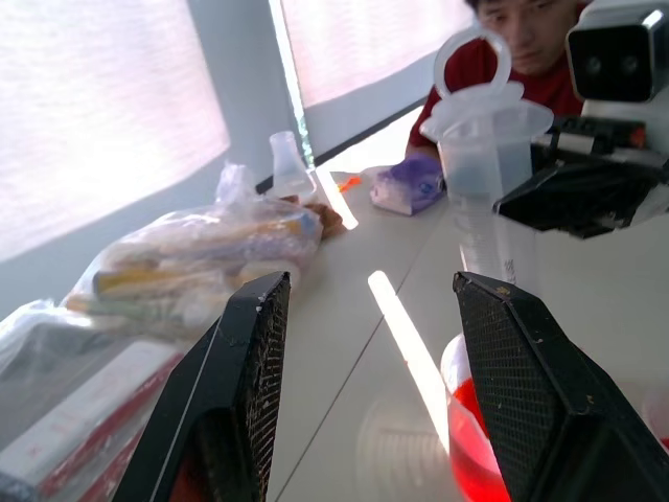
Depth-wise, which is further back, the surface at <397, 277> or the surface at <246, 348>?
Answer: surface at <397, 277>
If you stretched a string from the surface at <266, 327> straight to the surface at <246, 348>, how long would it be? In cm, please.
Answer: 0.9
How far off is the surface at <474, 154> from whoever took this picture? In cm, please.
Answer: 18.4
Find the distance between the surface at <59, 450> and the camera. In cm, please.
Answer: 32.3
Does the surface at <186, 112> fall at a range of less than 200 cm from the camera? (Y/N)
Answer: Y
